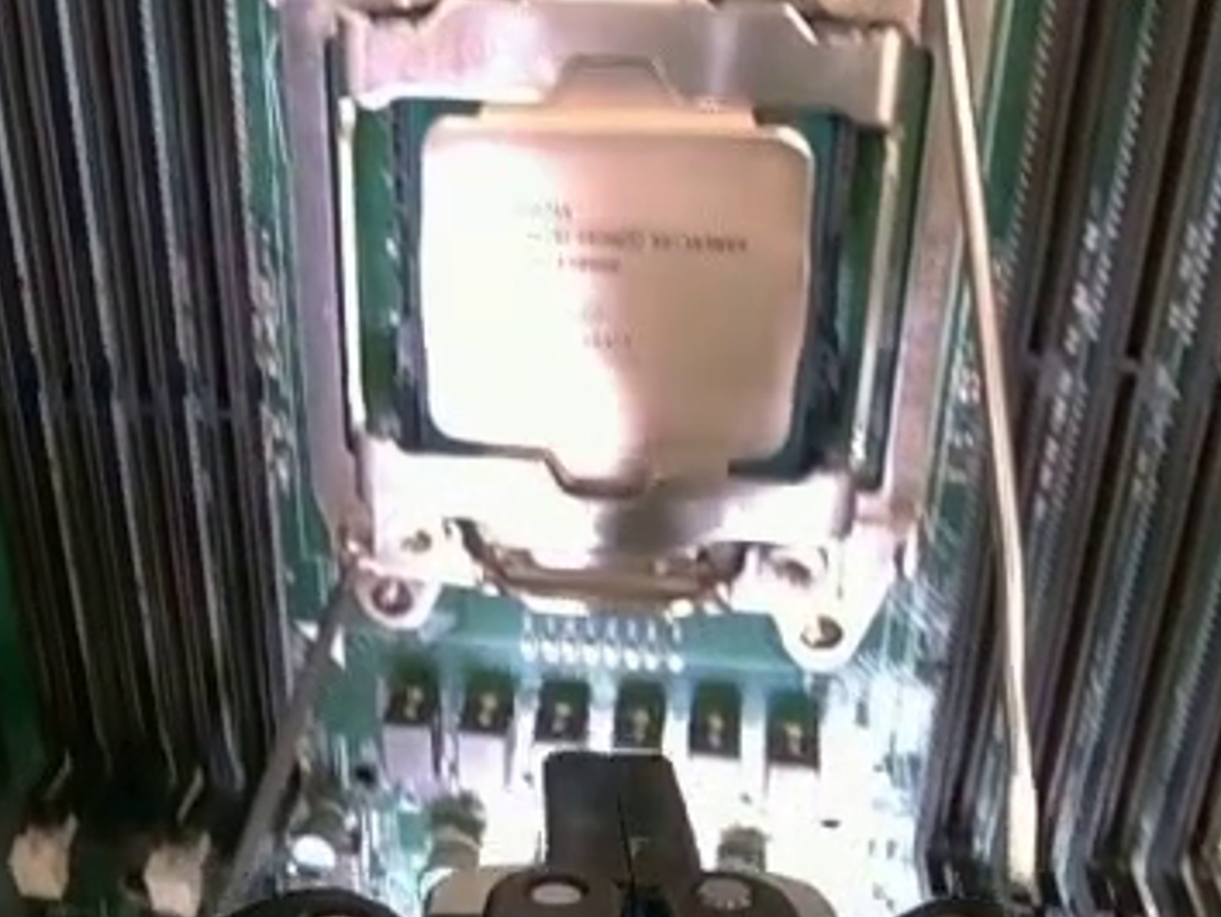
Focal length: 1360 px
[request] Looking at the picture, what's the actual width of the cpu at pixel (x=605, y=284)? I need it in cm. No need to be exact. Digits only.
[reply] 4
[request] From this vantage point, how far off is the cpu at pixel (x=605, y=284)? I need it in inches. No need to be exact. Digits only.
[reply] 6
